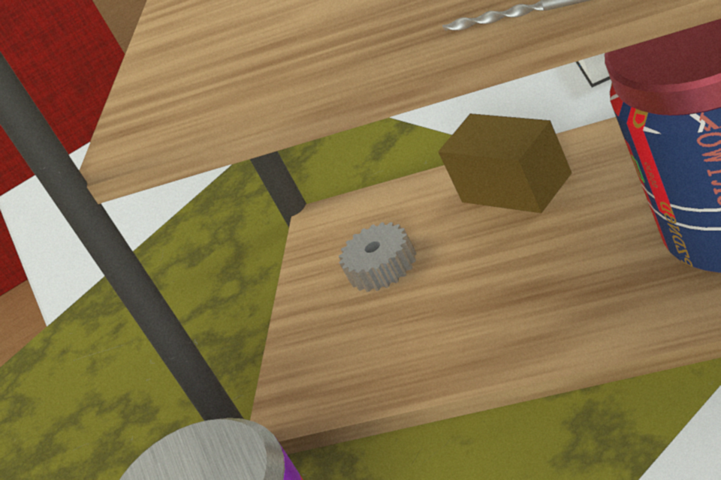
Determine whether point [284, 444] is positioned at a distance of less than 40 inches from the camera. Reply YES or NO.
YES.
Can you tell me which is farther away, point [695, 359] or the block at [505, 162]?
The block at [505, 162].
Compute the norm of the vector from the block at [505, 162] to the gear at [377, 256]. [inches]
3.0 inches.
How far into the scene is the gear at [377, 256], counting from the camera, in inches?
27.2 inches.
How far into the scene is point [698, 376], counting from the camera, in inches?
22.8 inches.
